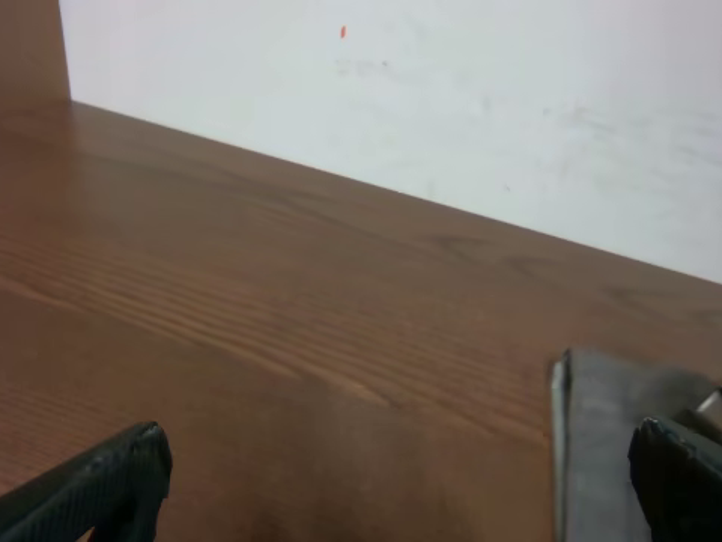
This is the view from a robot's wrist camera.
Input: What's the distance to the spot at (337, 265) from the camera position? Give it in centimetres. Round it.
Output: 44cm
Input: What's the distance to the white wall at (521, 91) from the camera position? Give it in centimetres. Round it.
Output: 51cm
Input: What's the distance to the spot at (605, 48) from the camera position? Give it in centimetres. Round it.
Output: 48cm
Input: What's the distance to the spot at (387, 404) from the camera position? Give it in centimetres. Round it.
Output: 32cm
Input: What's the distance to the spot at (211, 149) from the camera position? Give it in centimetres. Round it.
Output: 61cm
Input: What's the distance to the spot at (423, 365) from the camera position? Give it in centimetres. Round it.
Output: 35cm
